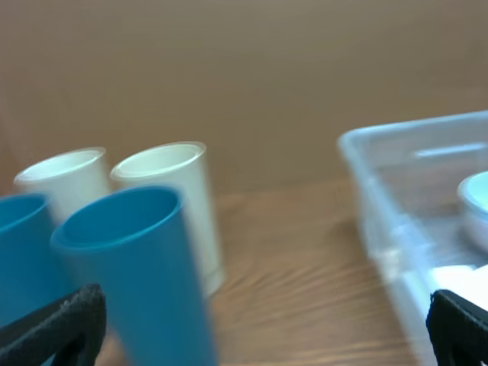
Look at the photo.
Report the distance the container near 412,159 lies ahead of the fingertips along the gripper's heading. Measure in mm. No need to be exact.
320 mm
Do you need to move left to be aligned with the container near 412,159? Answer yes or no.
no
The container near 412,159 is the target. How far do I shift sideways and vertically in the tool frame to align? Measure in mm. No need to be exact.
right by 182 mm, down by 83 mm
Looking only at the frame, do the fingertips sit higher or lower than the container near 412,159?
lower
